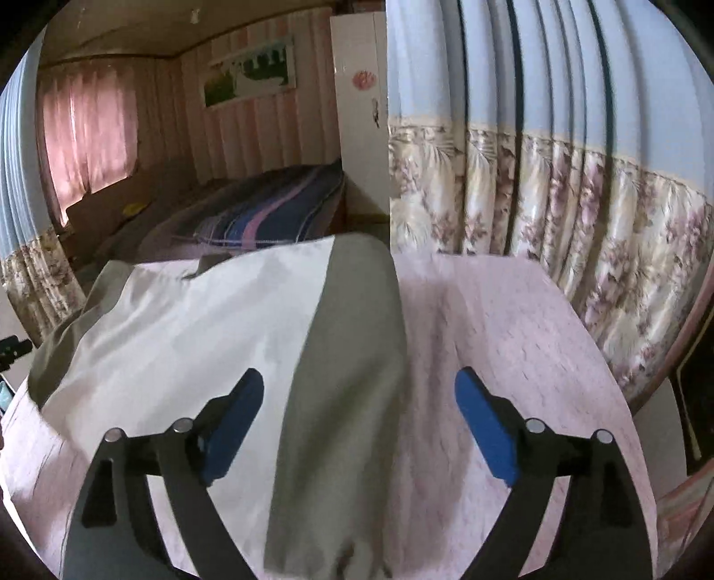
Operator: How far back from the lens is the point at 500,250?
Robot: 1.6 feet
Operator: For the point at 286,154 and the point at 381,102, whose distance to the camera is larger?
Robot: the point at 286,154
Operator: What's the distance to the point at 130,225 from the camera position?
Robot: 5.9 feet
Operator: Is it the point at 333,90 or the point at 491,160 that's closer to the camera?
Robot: the point at 491,160
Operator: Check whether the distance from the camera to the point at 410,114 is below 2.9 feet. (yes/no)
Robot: yes
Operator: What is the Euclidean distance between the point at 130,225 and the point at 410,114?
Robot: 8.6 feet
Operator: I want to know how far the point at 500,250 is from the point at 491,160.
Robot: 0.6 feet
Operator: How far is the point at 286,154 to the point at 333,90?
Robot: 3.1 feet
